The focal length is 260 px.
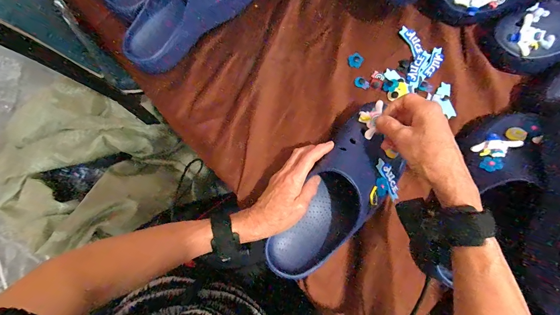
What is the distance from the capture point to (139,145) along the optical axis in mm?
900

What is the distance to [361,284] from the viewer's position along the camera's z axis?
1.266ft

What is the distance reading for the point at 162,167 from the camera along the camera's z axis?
2.967ft

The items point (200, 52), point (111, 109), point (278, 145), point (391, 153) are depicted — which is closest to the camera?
point (391, 153)

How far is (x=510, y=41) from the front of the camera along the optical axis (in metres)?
0.419

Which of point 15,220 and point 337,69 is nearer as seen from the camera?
point 337,69

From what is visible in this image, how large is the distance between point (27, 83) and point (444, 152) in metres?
1.594

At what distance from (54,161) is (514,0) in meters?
1.221

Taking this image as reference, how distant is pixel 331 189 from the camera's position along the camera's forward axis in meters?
0.404

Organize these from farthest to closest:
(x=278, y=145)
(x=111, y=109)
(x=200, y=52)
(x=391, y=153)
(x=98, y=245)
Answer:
(x=111, y=109), (x=200, y=52), (x=278, y=145), (x=391, y=153), (x=98, y=245)

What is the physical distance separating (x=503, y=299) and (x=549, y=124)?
0.981 feet

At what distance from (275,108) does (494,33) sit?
0.384 metres

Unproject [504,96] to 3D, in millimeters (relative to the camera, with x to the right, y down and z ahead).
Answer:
(383, -104, 442)

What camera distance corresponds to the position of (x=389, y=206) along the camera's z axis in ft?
1.323

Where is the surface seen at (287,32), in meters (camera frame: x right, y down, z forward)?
(0.014, -0.230, 0.477)

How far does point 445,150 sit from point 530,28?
320 mm

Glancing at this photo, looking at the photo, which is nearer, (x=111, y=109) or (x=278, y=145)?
(x=278, y=145)

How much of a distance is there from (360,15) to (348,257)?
0.427 meters

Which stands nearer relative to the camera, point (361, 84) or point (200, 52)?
point (361, 84)

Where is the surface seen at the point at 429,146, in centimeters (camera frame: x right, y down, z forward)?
(15.7, -1.2, 27.3)

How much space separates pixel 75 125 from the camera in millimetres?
911

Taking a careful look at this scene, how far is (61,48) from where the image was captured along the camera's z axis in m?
0.643

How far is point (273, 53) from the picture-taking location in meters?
0.470
